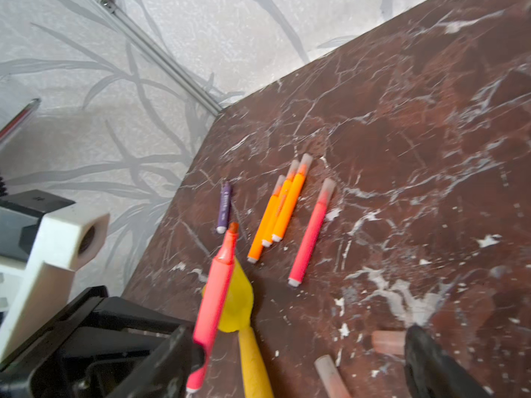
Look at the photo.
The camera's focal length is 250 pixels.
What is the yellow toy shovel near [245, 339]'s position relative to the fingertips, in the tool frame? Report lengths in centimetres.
5.3 cm left, then 17.8 cm down, then 12.3 cm forward
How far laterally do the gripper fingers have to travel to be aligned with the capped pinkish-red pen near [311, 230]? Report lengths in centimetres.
2.2 cm right
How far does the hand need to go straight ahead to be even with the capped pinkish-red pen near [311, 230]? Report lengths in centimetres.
about 19.4 cm
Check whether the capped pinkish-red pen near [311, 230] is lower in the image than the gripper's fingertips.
no
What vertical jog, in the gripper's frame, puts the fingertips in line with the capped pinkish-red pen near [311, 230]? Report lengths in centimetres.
9.0 cm down
